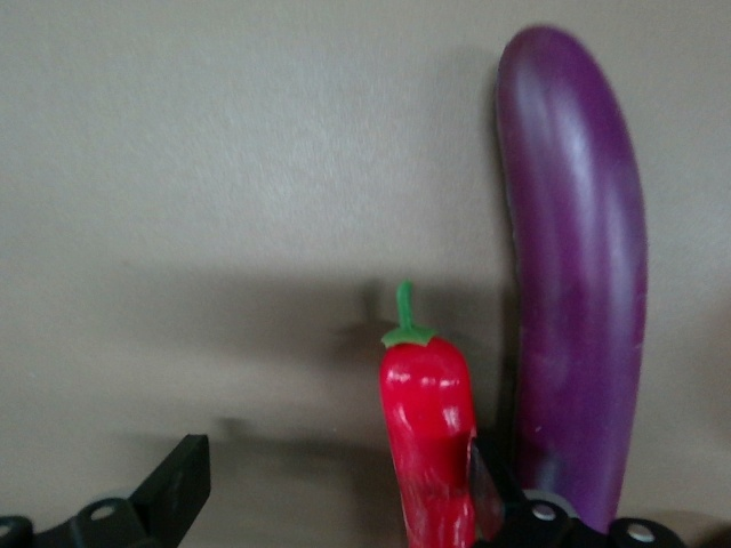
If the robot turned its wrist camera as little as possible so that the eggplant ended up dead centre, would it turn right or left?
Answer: Right
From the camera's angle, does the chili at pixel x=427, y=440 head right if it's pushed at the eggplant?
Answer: Yes
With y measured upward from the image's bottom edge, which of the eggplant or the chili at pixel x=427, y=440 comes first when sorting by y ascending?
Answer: The chili
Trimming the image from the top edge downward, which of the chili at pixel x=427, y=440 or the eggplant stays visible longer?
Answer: The chili
